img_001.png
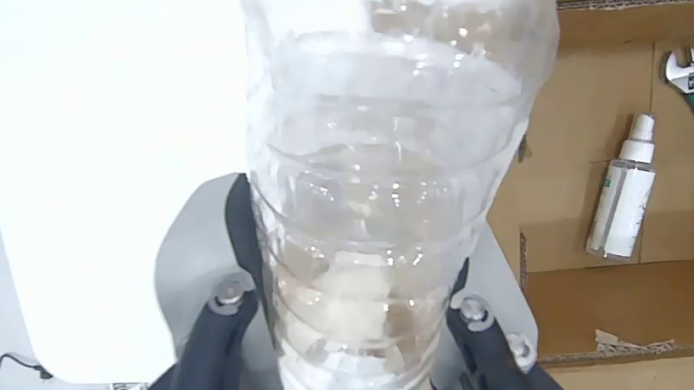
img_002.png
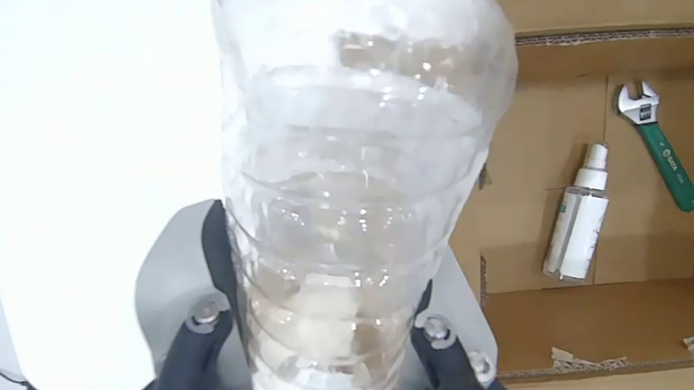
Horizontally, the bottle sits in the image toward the right.
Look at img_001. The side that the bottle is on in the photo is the right.
